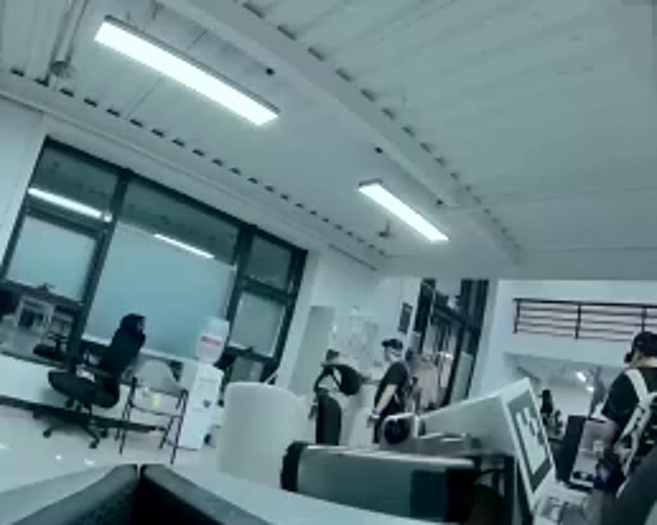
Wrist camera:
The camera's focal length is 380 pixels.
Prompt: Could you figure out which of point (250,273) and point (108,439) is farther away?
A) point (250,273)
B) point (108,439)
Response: A) point (250,273)

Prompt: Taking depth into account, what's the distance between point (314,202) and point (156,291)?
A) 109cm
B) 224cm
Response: B) 224cm

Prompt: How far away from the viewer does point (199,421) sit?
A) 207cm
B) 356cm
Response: B) 356cm

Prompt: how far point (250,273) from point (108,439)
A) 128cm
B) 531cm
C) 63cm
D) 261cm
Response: D) 261cm

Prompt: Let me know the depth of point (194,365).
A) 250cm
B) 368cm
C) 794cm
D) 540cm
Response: B) 368cm

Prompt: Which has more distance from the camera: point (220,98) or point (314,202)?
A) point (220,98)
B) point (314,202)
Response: B) point (314,202)

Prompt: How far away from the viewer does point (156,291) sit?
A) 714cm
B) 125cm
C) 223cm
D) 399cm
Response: D) 399cm

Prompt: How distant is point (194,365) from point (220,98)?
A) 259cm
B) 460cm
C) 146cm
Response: A) 259cm

